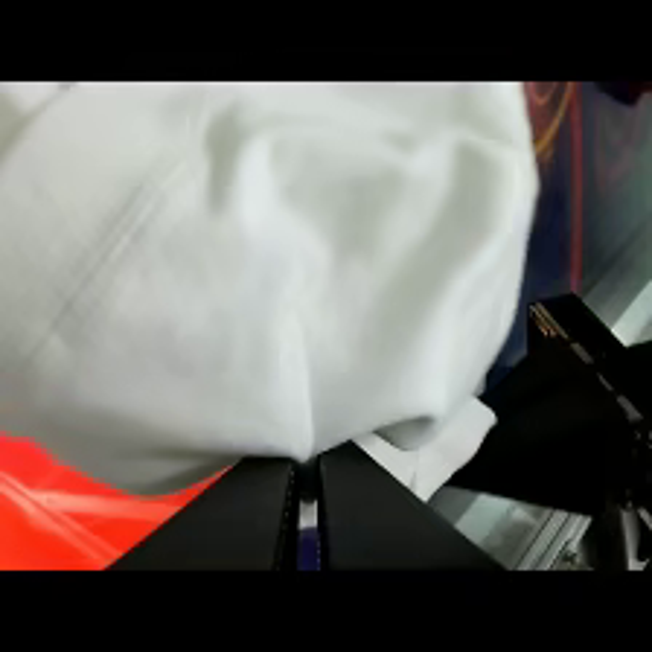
Depth reading at pixel <647, 301>? Use inches.
roughly 23.7 inches
Distance of pixel <542, 542> from the lens? Use inches.
roughly 20.3 inches
depth of pixel <542, 554>
Use inches.
roughly 20.1 inches
